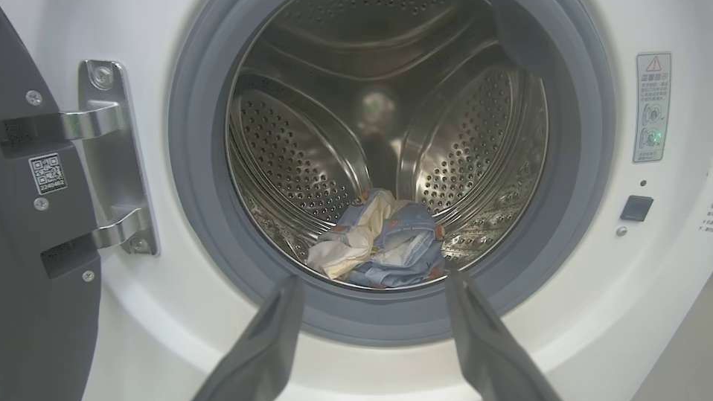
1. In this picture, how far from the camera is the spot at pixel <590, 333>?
32.0 cm
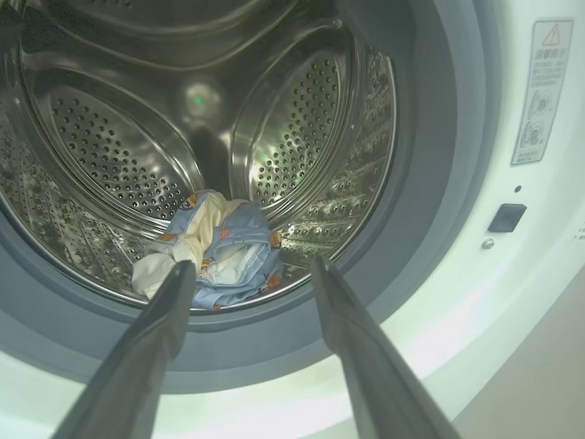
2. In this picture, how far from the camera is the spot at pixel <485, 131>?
17.1 cm
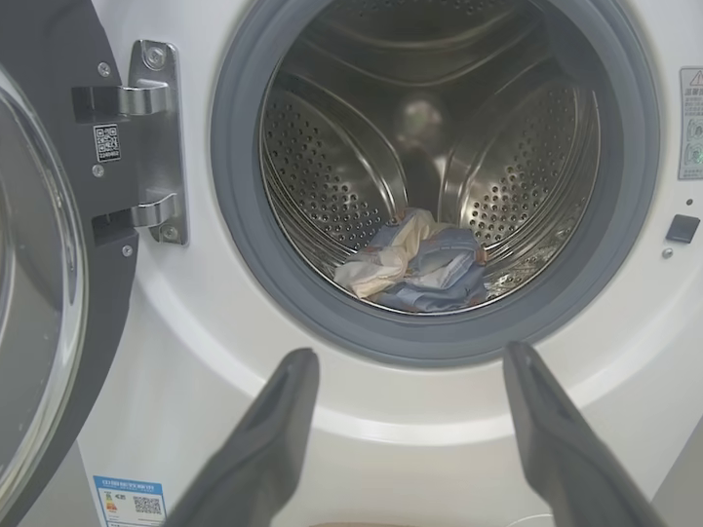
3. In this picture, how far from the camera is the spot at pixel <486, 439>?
43.9 cm
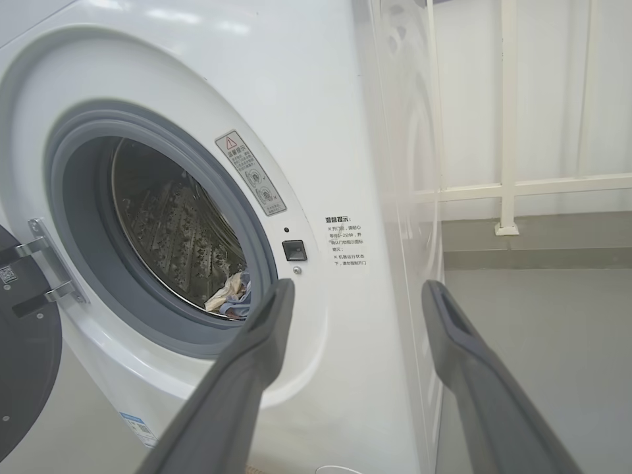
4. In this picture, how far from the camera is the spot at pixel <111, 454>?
71.7 cm
